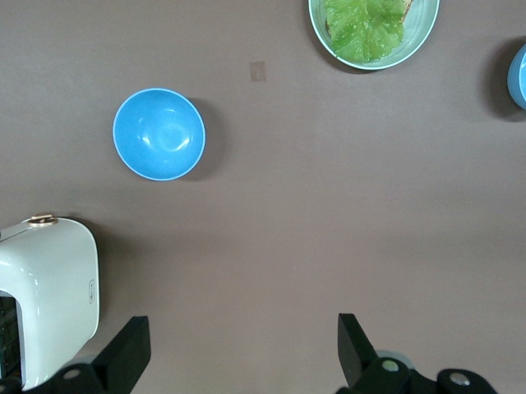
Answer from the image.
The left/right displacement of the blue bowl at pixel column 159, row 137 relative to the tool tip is 16.2 cm left.
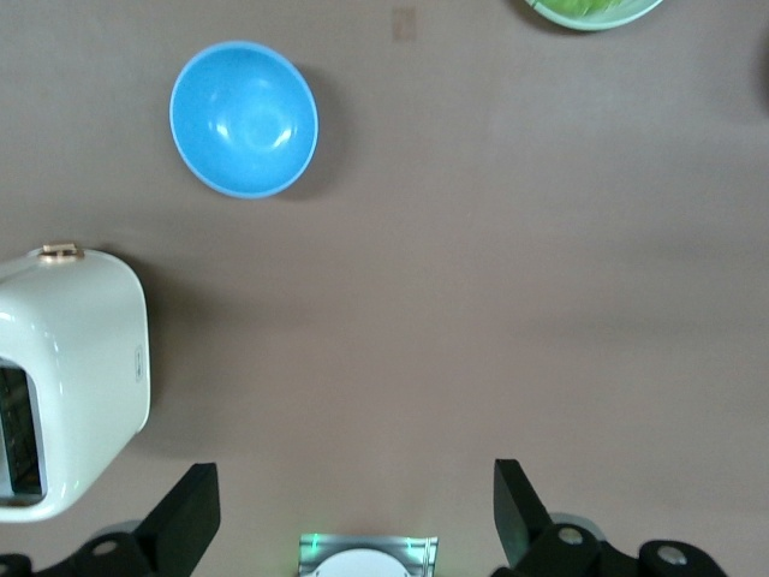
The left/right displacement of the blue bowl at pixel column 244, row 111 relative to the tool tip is 13.5 cm left.
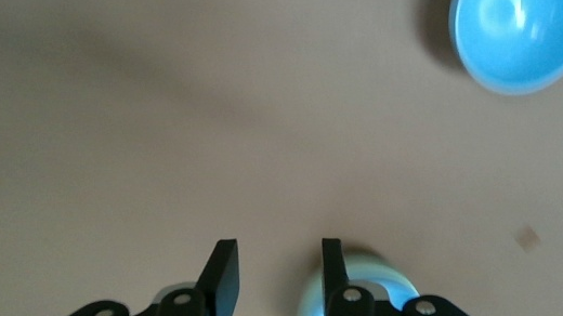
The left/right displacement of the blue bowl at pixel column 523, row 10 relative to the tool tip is 22.1 cm right.
